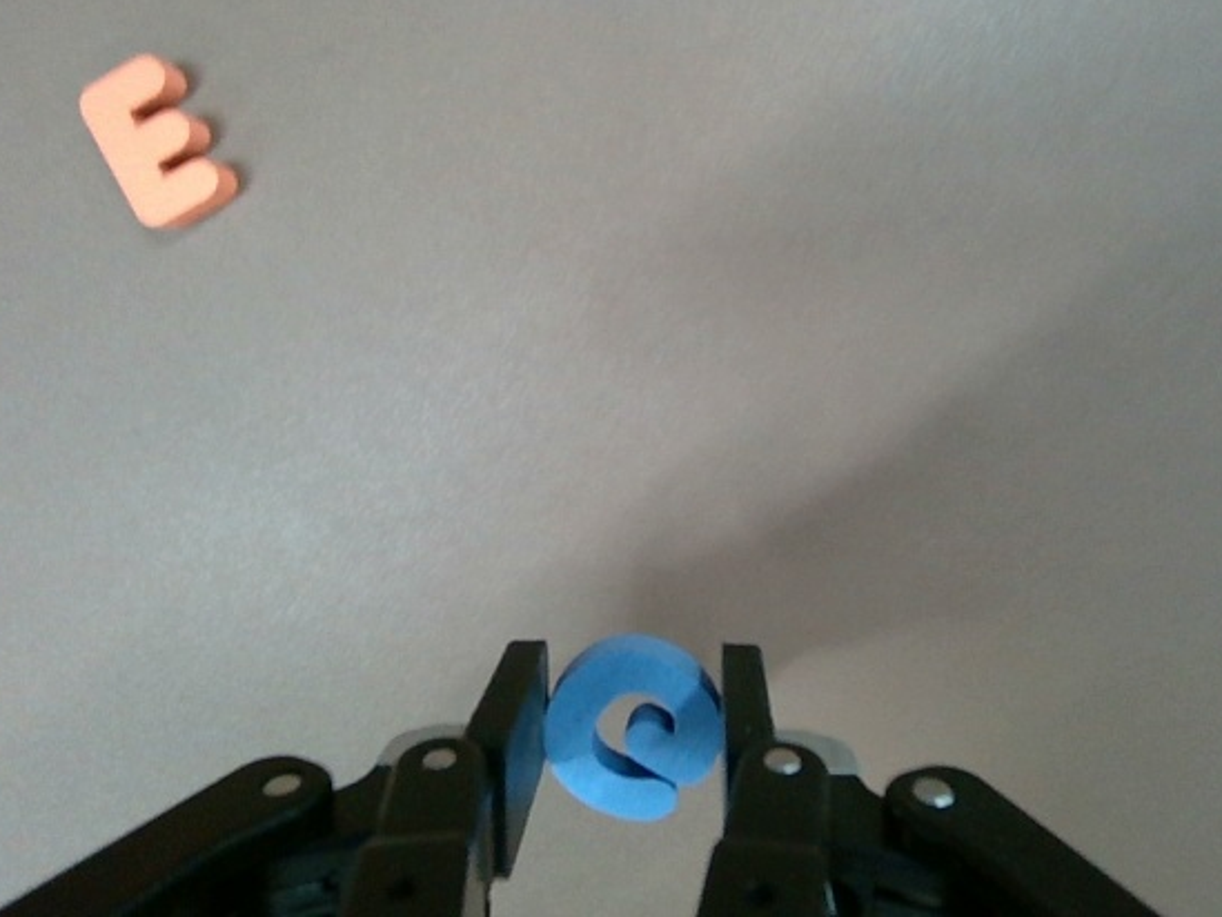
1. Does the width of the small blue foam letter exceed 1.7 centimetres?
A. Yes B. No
A
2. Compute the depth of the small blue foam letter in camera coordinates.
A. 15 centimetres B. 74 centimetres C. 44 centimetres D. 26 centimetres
A
